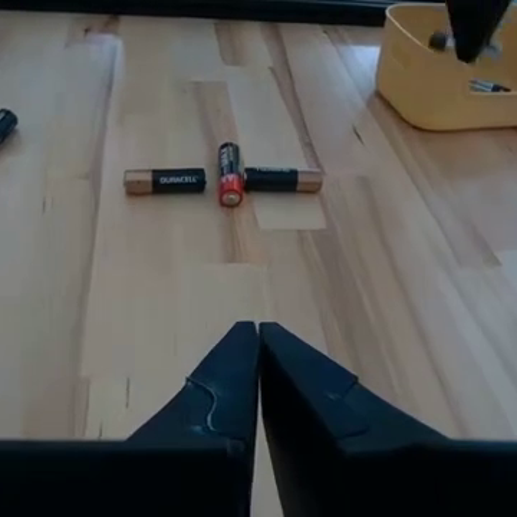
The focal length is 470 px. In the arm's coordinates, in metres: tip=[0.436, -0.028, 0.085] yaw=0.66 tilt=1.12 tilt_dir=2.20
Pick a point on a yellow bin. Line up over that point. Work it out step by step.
Yellow bin: pixel (425, 78)
Where the gripper would land: (221, 480)
Gap right in the picture ≈ 0.148 m
Gap up in the picture ≈ 0.264 m
Picture right, in the arm's axes = (cos(yaw), sin(yaw)) = (cos(0.66), sin(0.66)) = (0.790, 0.613)
Picture up, in the arm's axes = (-sin(yaw), cos(yaw)) = (-0.613, 0.790)
Move = gap right · picture right + gap up · picture up = 0.148 · (0.790, 0.613) + 0.264 · (-0.613, 0.790) = (-0.045, 0.299) m
Target = tip + move = (0.436, -0.028) + (-0.045, 0.299) = (0.391, 0.271) m
Distance to move = √((-0.045)² + 0.299²) = 0.302 m
Already lined up (within 0.02 m)? 0.302 ≥ 0.02, so no
